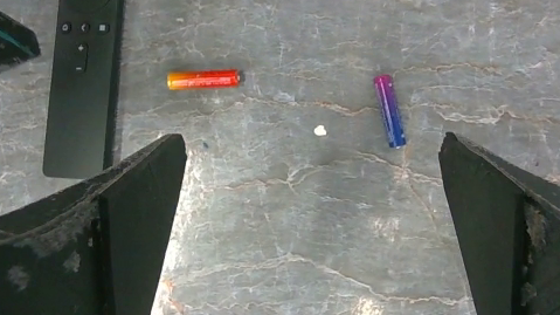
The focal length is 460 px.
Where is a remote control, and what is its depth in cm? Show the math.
Location: (78, 145)
Edges: (53, 54), (119, 59)
Apparent size = √((119 - 53)² + (59 - 54)²) = 66 px
Real size ≈ 3.9 cm
Depth = focal length · real size / apparent size = 460 · 3.9 / 66 = 27.2 cm
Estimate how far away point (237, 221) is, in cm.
27.4
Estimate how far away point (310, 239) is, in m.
0.271
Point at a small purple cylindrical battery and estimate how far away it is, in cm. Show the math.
Location: (382, 83)
Edges: (381, 75), (398, 147)
Apparent size = √((398 - 381)² + (147 - 75)²) = 74 px
Real size ≈ 4.4 cm
Depth = focal length · real size / apparent size = 460 · 4.4 / 74 = 27.4 cm
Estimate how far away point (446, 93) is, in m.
0.277
